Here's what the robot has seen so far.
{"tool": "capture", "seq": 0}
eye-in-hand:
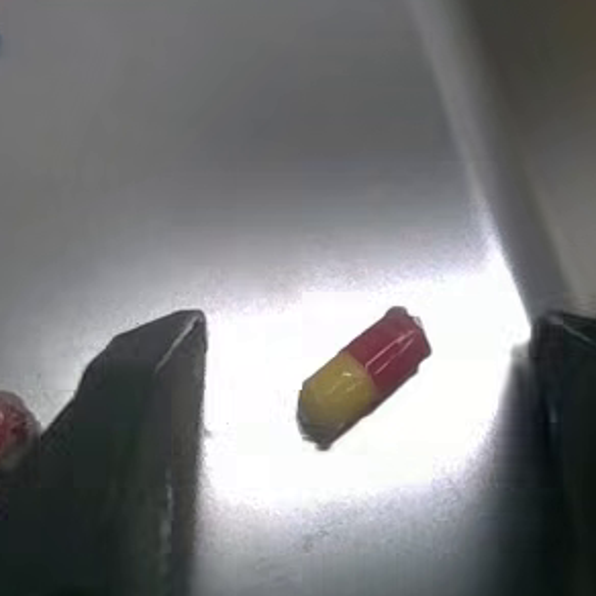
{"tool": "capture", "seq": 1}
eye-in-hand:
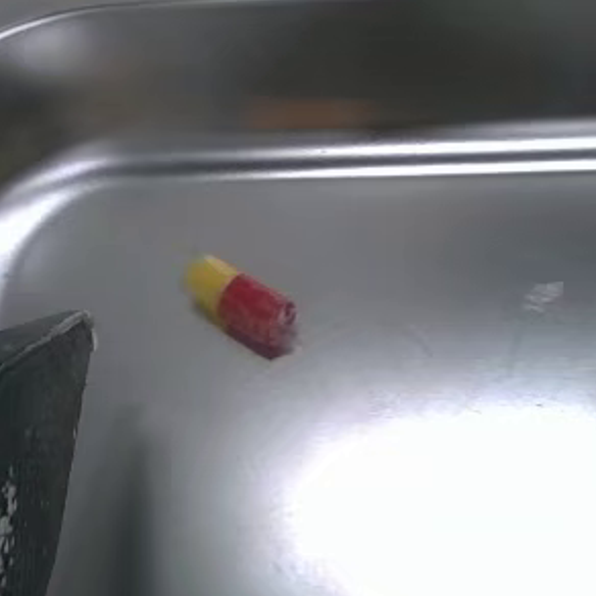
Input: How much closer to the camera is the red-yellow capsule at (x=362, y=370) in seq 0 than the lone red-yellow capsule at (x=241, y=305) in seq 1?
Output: 2.1 cm
